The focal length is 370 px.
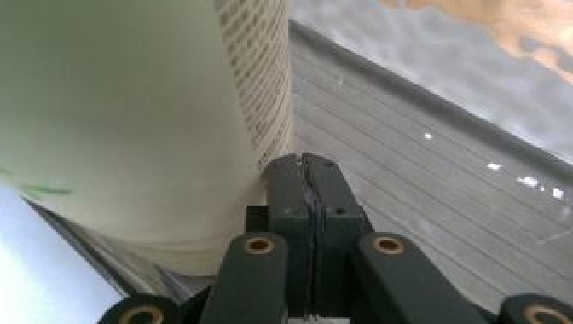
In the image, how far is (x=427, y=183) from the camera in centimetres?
17.3

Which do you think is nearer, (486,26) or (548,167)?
(486,26)

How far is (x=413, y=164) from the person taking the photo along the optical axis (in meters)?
0.18

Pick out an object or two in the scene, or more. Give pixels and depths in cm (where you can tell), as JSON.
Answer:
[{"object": "green bottle", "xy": [92, 87]}, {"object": "ridged tray floor", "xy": [434, 207], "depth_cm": 16.8}]

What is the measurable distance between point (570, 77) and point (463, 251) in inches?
3.06

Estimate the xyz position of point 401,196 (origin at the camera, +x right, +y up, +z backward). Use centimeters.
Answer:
(5.2, -1.6, -17.0)

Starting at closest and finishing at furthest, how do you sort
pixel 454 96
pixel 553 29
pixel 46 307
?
pixel 553 29, pixel 46 307, pixel 454 96

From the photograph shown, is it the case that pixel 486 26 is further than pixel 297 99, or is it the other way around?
pixel 297 99

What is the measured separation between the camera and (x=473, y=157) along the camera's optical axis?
0.18 m

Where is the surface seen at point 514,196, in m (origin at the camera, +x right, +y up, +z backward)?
(0.100, -0.015, -0.168)

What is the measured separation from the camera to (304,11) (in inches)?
8.12

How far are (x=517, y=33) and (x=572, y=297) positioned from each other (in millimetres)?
105

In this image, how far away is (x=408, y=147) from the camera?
0.18m

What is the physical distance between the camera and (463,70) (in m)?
0.17

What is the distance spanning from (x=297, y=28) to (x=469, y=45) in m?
0.09

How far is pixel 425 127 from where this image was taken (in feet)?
0.60

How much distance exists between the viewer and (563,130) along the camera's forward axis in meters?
0.16

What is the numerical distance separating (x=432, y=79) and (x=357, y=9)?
50 millimetres
